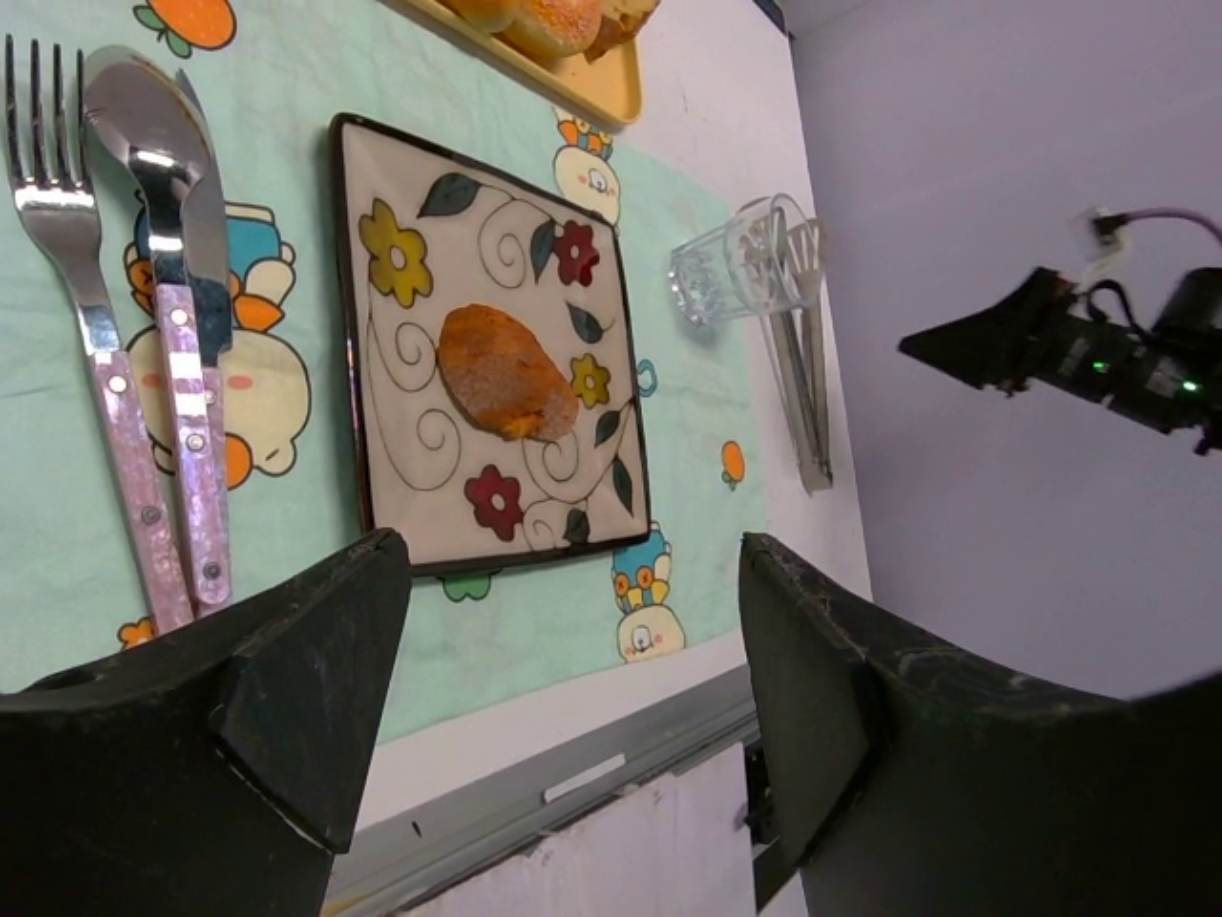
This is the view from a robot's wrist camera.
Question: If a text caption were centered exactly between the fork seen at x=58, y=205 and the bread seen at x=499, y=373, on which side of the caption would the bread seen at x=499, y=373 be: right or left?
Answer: right

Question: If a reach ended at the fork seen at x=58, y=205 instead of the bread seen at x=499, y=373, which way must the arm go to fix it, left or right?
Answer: right

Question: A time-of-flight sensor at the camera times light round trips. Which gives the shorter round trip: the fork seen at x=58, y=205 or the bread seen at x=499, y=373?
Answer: the fork

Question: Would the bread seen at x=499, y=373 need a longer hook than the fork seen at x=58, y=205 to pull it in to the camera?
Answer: yes

